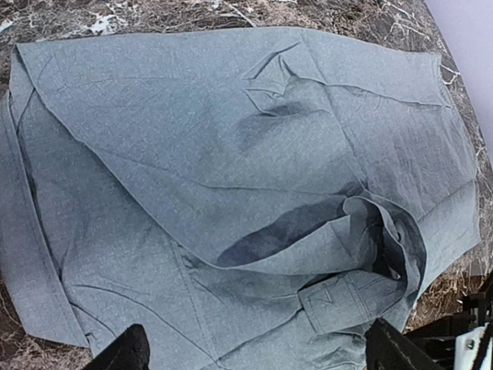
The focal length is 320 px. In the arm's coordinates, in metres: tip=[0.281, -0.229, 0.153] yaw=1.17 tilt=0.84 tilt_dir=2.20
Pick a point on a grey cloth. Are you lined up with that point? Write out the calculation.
Grey cloth: at (250, 194)
Spot straight below the gripper: (164, 296)
Gap right in the image ≈ 0.065 m
Gap up in the image ≈ 0.077 m
Image right, in the arm's axes = (cos(yaw), sin(yaw)) = (cos(1.17), sin(1.17)) = (0.390, 0.921)
Image up, in the arm's axes = (-sin(yaw), cos(yaw)) = (-0.921, 0.390)
Move = gap right × image right + gap up × image up = 0.065 × (0.390, 0.921) + 0.077 × (-0.921, 0.390) = (-0.046, 0.090) m
Goal = tip + move = (0.281, -0.229) + (-0.046, 0.090) = (0.235, -0.139) m
Distance to move = √((-0.046)² + 0.090²) = 0.101 m
Lined up (within 0.02 m)? 0.101 ≥ 0.02, so no
